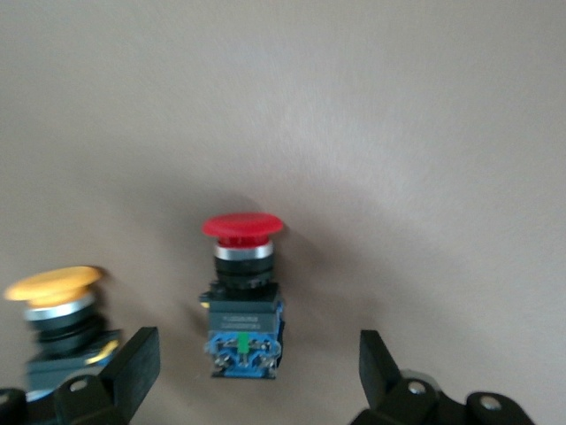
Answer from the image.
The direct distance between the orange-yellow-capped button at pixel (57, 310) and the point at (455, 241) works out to 8.0in.
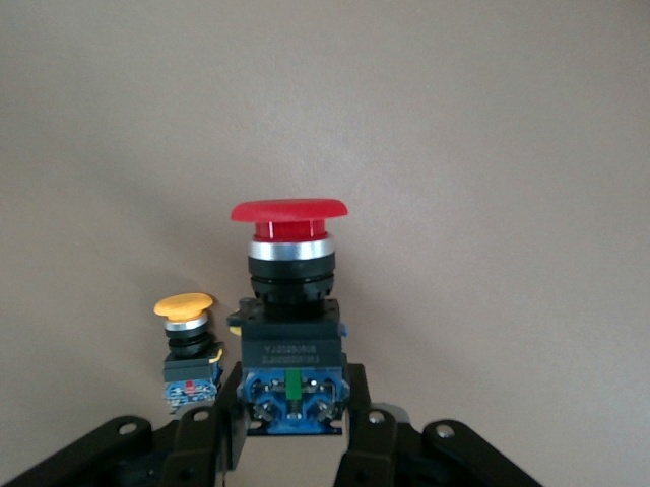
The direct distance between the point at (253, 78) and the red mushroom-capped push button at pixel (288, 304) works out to 8.2in.
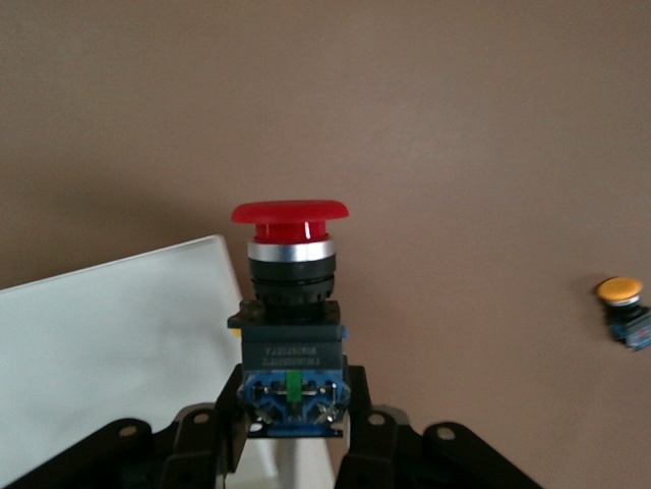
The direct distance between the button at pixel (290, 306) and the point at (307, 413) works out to 1.4in.
